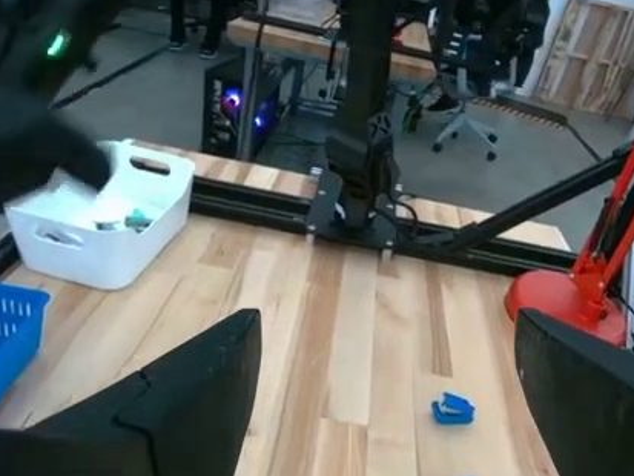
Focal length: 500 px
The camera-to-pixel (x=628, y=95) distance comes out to 460.0 cm.
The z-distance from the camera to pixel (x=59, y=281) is 54.6 cm.
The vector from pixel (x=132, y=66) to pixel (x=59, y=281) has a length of 370.6 cm.
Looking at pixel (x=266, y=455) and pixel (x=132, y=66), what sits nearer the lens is pixel (x=266, y=455).
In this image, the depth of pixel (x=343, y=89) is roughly 59.2 cm.
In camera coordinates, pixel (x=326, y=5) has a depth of 218.6 cm.
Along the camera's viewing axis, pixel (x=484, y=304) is 62.6 cm out.
